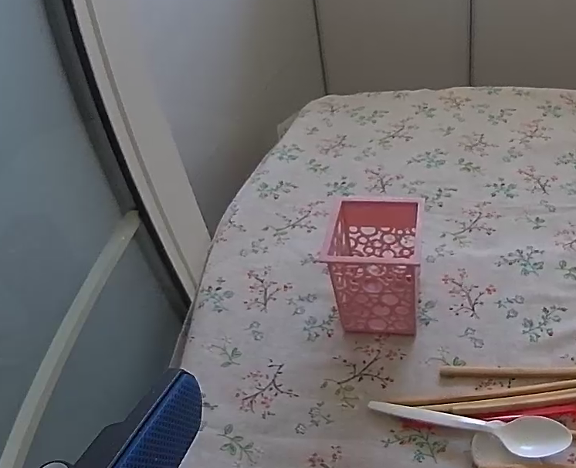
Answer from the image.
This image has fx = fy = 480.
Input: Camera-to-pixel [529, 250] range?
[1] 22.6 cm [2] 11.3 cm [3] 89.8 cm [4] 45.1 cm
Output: [4] 45.1 cm
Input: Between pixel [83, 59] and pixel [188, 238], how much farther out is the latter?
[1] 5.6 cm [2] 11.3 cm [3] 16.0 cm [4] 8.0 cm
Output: [3] 16.0 cm
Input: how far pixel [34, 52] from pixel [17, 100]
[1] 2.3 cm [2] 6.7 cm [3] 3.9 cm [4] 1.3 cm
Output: [3] 3.9 cm
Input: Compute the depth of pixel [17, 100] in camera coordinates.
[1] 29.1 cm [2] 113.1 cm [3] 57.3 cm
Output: [1] 29.1 cm
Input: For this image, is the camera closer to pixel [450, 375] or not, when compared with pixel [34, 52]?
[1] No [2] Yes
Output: [1] No
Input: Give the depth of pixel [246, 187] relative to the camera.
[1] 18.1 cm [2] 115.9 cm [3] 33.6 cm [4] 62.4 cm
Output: [4] 62.4 cm
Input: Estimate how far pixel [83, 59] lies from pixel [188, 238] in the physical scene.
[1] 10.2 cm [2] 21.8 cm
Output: [2] 21.8 cm
